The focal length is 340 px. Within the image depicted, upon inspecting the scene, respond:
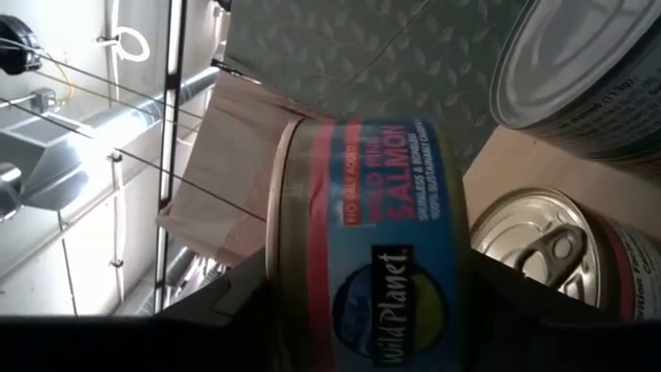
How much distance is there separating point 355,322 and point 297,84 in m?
1.619

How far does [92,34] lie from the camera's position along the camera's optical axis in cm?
239.7

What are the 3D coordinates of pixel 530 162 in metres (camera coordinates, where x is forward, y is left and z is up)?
(0.213, -0.125, 0.016)

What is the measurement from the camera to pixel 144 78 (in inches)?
113.72

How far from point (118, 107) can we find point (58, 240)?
1.220m

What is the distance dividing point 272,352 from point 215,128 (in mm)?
1665

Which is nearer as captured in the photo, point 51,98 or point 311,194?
point 311,194

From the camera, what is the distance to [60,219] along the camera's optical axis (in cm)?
272.9

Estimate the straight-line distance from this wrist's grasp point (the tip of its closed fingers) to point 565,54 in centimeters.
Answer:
9.3

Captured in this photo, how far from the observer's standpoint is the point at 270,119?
1.614 metres

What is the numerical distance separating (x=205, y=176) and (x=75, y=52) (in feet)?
5.366

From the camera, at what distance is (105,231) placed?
3289 millimetres

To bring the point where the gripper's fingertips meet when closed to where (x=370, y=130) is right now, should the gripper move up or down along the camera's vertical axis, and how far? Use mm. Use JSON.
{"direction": "up", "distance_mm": 34}

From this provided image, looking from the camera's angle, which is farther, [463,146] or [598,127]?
[463,146]

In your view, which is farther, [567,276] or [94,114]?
[94,114]

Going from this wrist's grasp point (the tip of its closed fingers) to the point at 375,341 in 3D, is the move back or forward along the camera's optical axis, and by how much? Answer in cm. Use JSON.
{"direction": "back", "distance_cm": 3.1}

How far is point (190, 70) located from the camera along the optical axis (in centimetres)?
291.2

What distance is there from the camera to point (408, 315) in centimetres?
7.6

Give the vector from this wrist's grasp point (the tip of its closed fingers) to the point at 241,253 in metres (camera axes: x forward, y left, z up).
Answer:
(1.476, 0.447, -0.295)

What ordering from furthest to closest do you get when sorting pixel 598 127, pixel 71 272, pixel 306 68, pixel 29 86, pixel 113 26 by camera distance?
pixel 71 272, pixel 113 26, pixel 29 86, pixel 306 68, pixel 598 127

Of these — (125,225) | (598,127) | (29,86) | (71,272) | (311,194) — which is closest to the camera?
(311,194)

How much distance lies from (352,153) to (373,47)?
61.11 inches

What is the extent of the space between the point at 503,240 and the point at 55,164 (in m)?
2.536

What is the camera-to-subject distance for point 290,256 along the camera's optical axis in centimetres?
7.6

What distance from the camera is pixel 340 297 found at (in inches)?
2.94

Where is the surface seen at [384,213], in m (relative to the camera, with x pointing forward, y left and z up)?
(0.076, -0.012, -0.006)

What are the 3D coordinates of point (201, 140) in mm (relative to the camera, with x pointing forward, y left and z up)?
(1620, 637, 228)
